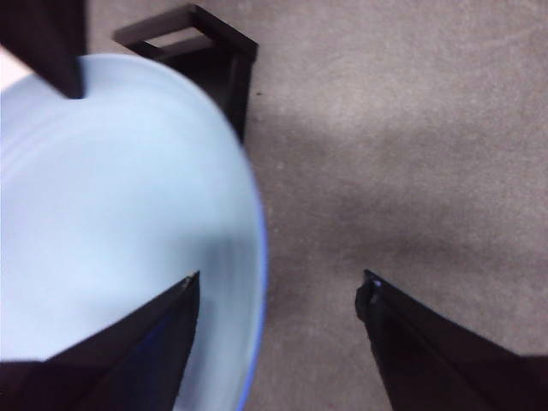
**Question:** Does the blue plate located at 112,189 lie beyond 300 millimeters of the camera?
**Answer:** no

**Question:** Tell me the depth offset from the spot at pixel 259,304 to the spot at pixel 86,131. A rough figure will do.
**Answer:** Around 52 millimeters deeper.

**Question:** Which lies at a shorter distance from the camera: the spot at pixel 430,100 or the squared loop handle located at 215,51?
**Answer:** Closer: the spot at pixel 430,100

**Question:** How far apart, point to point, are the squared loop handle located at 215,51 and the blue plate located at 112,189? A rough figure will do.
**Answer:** Roughly 229 millimeters.

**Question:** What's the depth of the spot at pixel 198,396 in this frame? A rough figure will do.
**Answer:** Estimated at 139 millimeters.

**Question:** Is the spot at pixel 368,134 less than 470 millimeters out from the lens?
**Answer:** yes

